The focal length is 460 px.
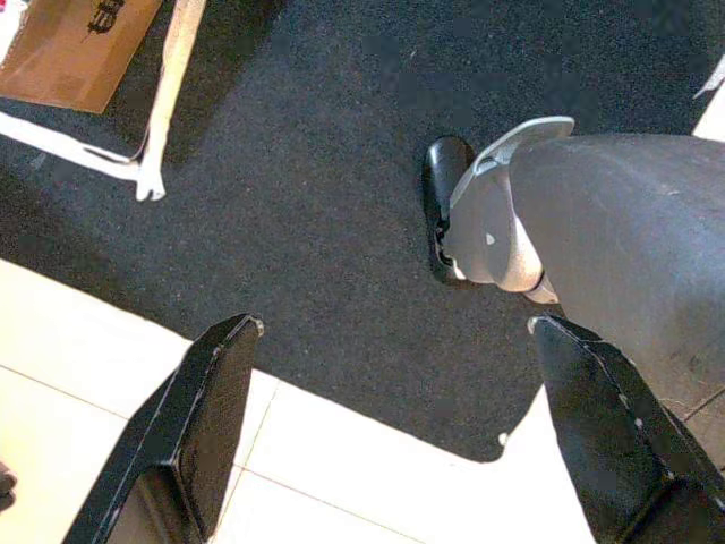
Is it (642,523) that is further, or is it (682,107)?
(682,107)

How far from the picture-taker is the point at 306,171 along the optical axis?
1.980ft

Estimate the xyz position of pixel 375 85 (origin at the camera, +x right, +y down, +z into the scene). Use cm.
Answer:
(1.1, -22.6, 57.4)

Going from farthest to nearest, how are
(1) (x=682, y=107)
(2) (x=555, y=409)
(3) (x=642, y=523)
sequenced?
(1) (x=682, y=107) → (2) (x=555, y=409) → (3) (x=642, y=523)

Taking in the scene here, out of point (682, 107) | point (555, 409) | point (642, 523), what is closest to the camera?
point (642, 523)

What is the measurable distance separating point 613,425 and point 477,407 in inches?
24.82

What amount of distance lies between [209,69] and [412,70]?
0.838ft

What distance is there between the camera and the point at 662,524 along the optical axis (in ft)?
0.232

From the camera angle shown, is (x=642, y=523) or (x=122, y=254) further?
(x=122, y=254)

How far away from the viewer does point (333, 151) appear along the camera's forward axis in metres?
0.595

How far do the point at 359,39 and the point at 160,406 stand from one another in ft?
1.884

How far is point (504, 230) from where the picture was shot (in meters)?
0.245

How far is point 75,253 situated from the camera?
2.146 feet

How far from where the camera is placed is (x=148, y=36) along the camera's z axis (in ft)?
1.854

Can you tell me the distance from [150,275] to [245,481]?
36.6cm

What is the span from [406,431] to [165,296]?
40.4cm

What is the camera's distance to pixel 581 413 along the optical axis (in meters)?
0.089

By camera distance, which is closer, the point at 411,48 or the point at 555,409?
the point at 555,409

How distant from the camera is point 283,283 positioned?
644 mm

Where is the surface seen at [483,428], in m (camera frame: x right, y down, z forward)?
(0.172, 0.238, 0.680)

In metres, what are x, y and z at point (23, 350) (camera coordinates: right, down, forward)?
(-0.532, 0.129, 0.709)

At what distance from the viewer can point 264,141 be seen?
0.597 m

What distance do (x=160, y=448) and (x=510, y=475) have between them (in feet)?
2.426
